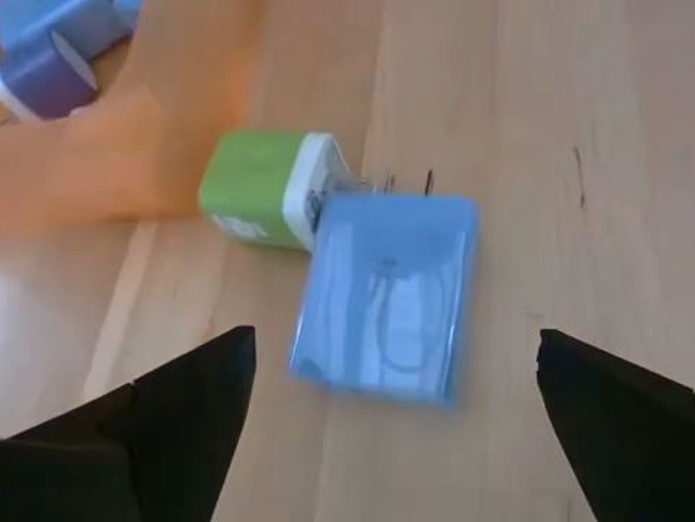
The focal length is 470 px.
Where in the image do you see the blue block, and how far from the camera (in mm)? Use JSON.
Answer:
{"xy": [387, 296], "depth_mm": 125}

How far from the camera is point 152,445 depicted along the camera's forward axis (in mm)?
63

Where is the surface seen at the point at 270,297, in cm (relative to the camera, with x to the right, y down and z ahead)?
(-2.7, 1.3, 16.6)

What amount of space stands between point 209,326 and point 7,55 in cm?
17.0

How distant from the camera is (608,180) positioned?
5.90 inches

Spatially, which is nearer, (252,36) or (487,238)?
(487,238)

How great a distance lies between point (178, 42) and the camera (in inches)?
6.30

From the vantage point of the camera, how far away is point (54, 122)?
136 mm

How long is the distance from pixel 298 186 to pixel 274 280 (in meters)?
0.042

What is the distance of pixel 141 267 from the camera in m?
0.187

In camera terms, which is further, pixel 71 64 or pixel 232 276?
pixel 71 64

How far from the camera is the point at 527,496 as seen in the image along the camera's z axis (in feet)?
0.398

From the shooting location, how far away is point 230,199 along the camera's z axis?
0.483 ft

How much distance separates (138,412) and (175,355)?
0.353ft

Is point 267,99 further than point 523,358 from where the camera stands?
Yes

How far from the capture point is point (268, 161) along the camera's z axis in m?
0.147

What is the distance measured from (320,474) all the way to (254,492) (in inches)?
0.85

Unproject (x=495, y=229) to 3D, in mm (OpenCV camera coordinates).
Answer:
(49, -10, 154)

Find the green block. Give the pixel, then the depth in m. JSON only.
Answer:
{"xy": [262, 189], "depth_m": 0.144}
